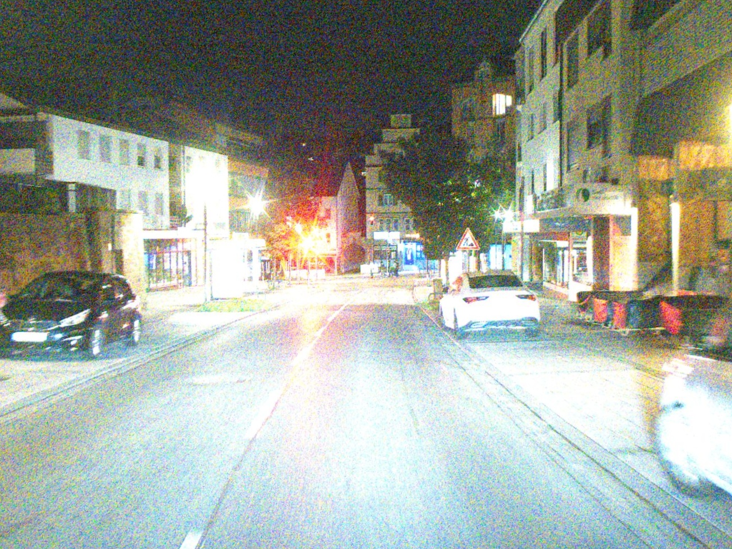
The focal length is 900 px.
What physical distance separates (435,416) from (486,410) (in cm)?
68

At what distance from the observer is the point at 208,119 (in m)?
74.0

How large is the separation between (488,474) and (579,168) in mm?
25865

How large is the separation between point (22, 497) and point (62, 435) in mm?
2548

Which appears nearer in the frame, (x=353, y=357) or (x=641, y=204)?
(x=353, y=357)

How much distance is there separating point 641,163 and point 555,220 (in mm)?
5613

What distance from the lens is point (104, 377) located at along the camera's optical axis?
13910 mm

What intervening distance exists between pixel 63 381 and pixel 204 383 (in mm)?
2196

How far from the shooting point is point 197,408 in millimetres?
10087

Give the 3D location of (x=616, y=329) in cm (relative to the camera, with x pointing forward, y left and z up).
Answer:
(2111, -588, -123)

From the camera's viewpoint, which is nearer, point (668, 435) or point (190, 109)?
point (668, 435)

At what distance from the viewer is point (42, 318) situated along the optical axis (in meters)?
15.0

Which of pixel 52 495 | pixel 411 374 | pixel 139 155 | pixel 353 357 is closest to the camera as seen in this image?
pixel 52 495

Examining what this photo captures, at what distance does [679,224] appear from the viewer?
842 inches

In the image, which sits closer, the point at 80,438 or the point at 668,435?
the point at 668,435

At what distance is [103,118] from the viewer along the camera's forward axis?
5537 centimetres

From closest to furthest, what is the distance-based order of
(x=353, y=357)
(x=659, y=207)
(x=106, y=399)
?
(x=106, y=399) < (x=353, y=357) < (x=659, y=207)

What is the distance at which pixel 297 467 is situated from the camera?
7.06 meters

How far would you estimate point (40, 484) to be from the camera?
21.5 feet

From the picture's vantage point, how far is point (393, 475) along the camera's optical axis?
6.88 meters

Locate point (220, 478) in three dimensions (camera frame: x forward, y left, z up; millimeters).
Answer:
(6757, 1094, -1467)

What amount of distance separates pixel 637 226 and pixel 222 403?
17574mm

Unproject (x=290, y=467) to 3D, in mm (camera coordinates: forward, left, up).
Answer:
(7089, 591, -1456)
